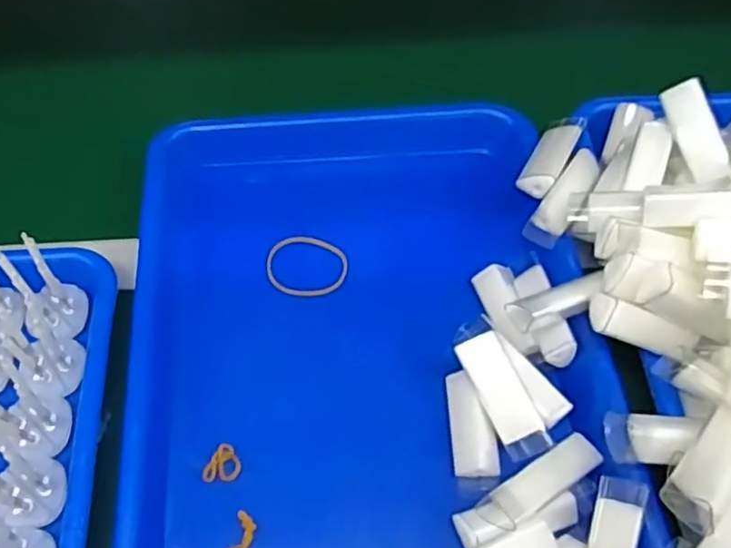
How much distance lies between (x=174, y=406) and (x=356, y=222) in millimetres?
171

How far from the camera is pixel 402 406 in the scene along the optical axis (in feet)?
1.17

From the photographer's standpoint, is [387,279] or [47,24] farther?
[47,24]

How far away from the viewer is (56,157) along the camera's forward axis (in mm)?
925

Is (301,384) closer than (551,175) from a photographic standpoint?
Yes

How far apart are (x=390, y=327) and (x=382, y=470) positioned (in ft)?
0.28

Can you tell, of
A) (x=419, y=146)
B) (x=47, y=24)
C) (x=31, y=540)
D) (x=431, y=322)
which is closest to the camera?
(x=31, y=540)

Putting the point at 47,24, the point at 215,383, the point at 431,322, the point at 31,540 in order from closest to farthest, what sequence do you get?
the point at 31,540 < the point at 215,383 < the point at 431,322 < the point at 47,24

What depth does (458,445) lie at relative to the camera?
0.34m

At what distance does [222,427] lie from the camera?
337 millimetres

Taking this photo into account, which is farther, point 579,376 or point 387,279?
point 387,279

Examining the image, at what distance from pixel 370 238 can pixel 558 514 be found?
0.631 feet

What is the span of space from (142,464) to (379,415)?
128mm

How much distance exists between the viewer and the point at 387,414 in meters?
0.35

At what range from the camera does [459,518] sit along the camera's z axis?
31.7 centimetres

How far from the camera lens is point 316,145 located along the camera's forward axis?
45.5 cm

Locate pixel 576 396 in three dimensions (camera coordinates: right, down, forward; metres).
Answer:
(0.107, 0.065, 0.360)

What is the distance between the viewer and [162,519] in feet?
1.00

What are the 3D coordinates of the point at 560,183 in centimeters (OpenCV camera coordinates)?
(10.5, -4.9, 39.3)

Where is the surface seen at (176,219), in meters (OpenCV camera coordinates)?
(-0.117, -0.034, 0.389)

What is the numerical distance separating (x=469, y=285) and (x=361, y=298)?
0.209 feet

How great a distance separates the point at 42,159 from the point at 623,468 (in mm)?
878

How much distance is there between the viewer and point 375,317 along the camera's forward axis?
387mm
